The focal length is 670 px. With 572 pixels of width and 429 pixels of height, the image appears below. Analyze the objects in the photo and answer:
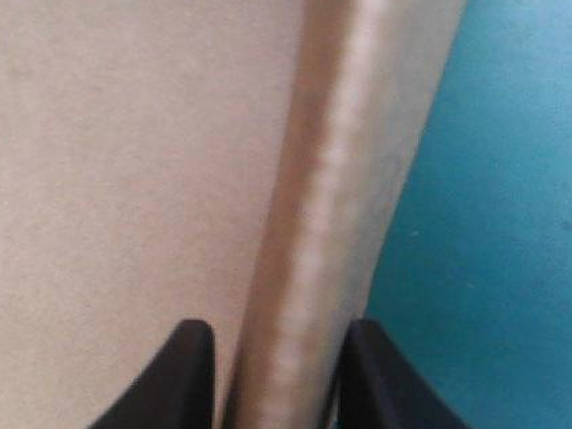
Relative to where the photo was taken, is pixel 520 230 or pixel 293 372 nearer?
pixel 293 372

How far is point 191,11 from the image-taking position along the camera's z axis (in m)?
0.150

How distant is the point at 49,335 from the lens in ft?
0.570

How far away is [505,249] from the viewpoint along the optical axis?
0.143 m

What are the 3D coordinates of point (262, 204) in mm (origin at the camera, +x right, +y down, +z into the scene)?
(-5, -2, 152)

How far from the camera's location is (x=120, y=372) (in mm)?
171

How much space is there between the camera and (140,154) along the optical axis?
15.9cm

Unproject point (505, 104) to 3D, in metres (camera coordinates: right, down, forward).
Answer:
(0.045, -0.023, 0.138)

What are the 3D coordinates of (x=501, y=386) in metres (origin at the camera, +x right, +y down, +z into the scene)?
(0.046, 0.037, 0.147)

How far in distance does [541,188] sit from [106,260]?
0.101 m

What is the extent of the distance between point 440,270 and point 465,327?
0.044 feet

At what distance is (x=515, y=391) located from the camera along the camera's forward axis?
146 millimetres

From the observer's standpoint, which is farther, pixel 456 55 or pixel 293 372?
pixel 456 55

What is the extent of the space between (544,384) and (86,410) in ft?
0.363

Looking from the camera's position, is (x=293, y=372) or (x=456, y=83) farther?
(x=456, y=83)

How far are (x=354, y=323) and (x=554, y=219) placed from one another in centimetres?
5.1

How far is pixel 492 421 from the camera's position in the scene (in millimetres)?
149

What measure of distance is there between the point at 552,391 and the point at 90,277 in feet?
0.358

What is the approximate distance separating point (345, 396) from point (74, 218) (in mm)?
88

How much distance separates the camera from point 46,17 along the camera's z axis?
0.527ft

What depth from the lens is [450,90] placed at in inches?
5.56
